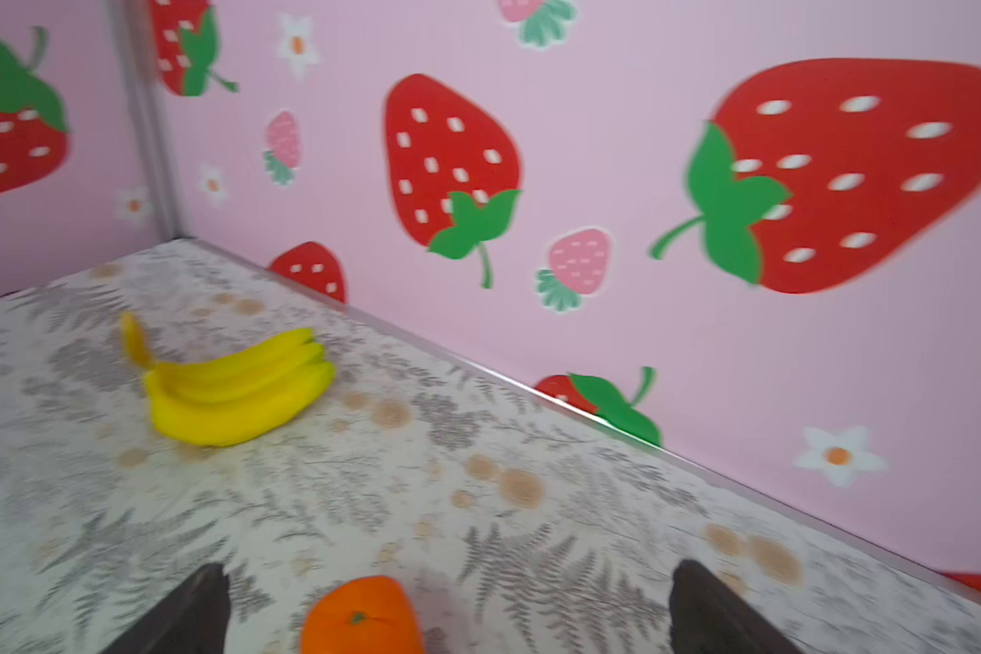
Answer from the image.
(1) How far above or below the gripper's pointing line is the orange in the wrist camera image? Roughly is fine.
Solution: Down by 161 millimeters
